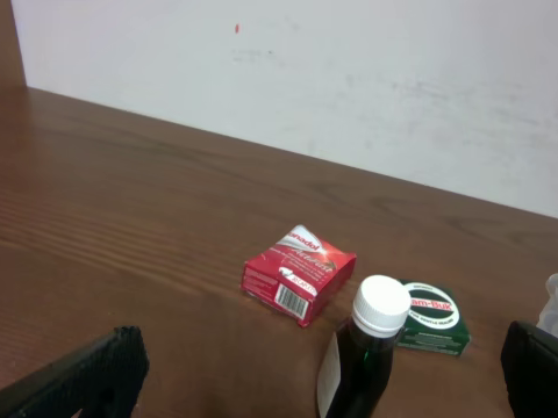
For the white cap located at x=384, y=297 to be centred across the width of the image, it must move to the left.
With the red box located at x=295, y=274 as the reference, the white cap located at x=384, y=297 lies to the right in the picture.
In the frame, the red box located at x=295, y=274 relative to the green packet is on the left.
